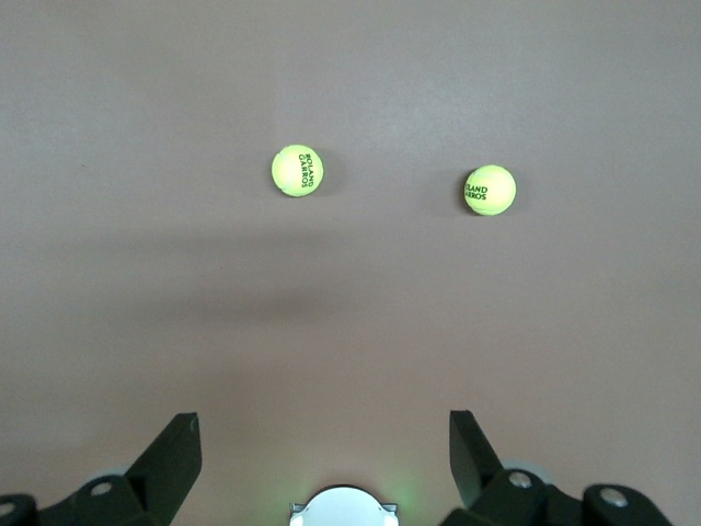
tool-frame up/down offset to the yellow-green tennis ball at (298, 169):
Up: 13.8 cm.
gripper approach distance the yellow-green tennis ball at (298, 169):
41.3 cm.
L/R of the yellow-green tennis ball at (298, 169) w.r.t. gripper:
Left.
